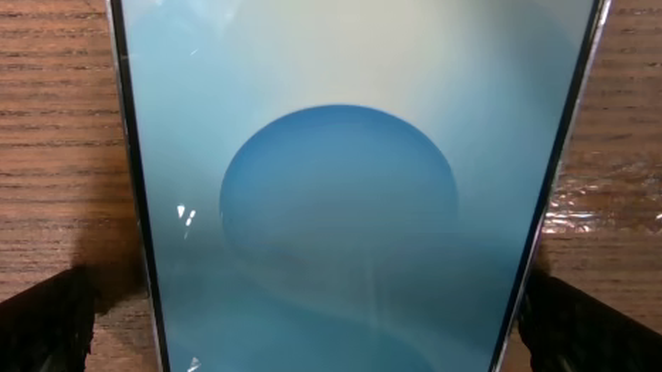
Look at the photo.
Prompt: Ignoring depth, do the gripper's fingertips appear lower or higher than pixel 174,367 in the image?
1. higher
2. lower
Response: 1

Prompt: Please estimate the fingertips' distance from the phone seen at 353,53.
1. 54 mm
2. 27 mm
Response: 1

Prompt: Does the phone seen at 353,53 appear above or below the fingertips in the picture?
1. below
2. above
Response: 2

